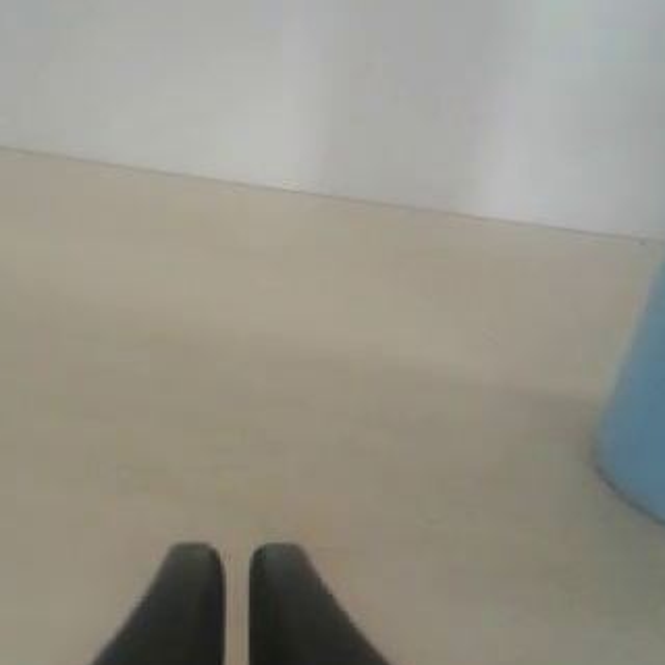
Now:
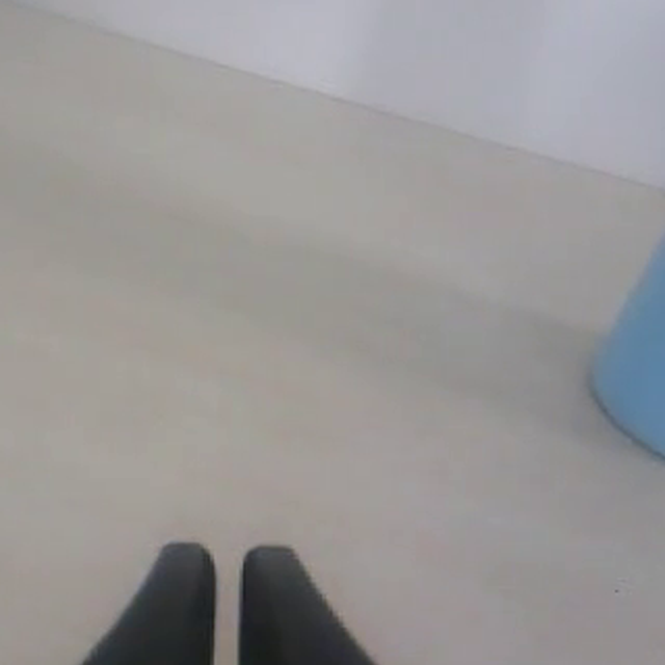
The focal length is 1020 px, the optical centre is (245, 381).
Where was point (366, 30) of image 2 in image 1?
[324, 124]
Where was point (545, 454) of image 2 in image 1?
[559, 543]
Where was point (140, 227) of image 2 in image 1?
[121, 358]
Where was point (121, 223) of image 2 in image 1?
[102, 356]
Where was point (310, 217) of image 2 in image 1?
[291, 321]
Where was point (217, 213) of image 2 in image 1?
[197, 331]
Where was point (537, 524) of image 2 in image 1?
[560, 624]
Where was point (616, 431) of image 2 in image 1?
[628, 507]
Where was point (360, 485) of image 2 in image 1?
[372, 606]
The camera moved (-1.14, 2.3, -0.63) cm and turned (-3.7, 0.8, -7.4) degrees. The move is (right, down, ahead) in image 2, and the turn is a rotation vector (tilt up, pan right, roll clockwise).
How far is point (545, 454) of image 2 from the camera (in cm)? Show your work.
In image 1: (559, 543)
Lens distortion: small
Corrected for the turn = (559, 543) rotated by (3.7, -0.8, 7.4) degrees = (522, 513)
Disparity in y = 513 − 454 = 59 px
Pixels from centre = 513 − 381 = 132 px
Depth = (focal length × move down − pixels from centre × move ahead) ÷ disparity = (1020 × 2.3 − 132 × (-0.63)) ÷ 59 = (2346 − (-83.16)) ÷ 59 = 2429.16 ÷ 59 = 41.2 cm
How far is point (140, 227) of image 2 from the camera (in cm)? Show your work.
In image 1: (121, 358)
Lens distortion: small
Corrected for the turn = (121, 358) rotated by (3.7, -0.8, 7.4) degrees = (114, 275)
Disparity in y = 275 − 227 = 48 px
Pixels from centre = 275 − 381 = -106 px
Depth = (focal length × move down − pixels from centre × move ahead) ÷ disparity = (1020 × 2.3 − (-106) × (-0.63)) ÷ 48 = (2346 − 66.78) ÷ 48 = 2279.22 ÷ 48 = 47.5 cm
